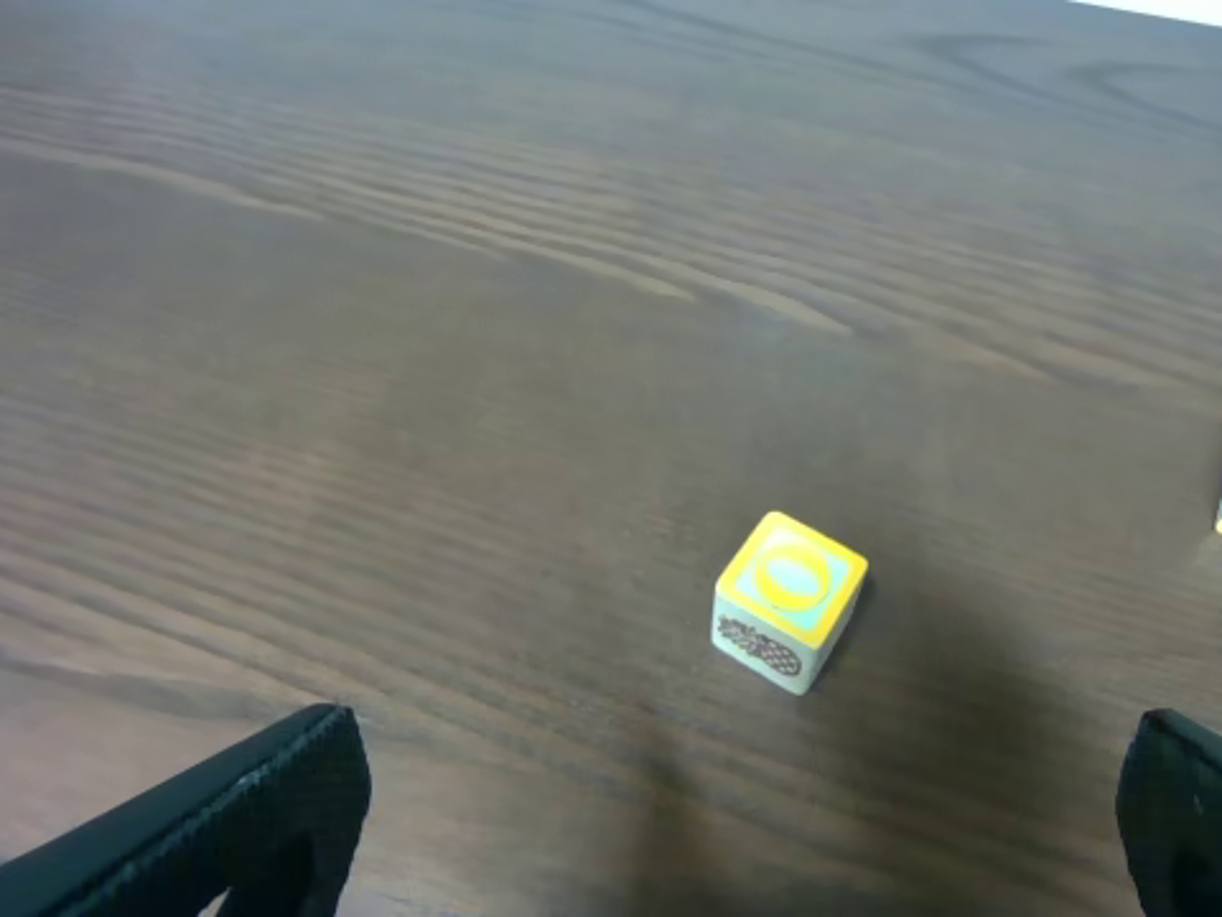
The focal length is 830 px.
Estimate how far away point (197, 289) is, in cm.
30.4
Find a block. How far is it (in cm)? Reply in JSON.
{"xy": [790, 582], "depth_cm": 20.6}
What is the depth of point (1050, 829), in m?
0.203
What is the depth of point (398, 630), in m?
0.225
